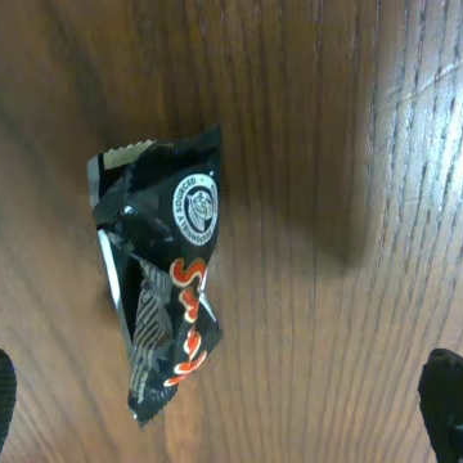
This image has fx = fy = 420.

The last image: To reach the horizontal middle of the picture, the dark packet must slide right.
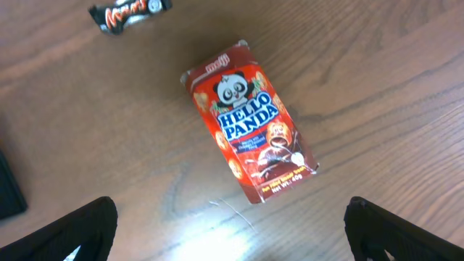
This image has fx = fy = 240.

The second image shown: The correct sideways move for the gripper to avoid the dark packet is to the right.
